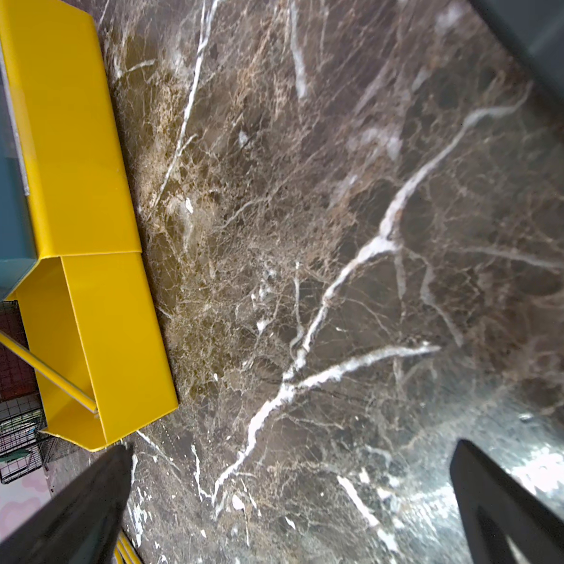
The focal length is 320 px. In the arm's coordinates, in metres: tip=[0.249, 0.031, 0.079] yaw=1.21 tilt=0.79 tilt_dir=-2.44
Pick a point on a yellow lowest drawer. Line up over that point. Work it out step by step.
Yellow lowest drawer: at (86, 304)
Spot straight below the gripper: (386, 385)
Gap right in the picture ≈ -0.205 m
Gap up in the picture ≈ 0.019 m
Picture right, in the arm's axes = (cos(yaw), sin(yaw)) = (cos(1.21), sin(1.21)) = (0.353, 0.936)
Picture up, in the arm's axes = (-sin(yaw), cos(yaw)) = (-0.936, 0.353)
Move = gap right × picture right + gap up × picture up = -0.205 × (0.353, 0.936) + 0.019 × (-0.936, 0.353) = (-0.090, -0.185) m
Target = tip + move = (0.249, 0.031) + (-0.090, -0.185) = (0.159, -0.154) m
Length of the move = √((-0.090)² + (-0.185)²) = 0.206 m
Lined up before moving (within 0.02 m)? 0.206 ≥ 0.02, so no
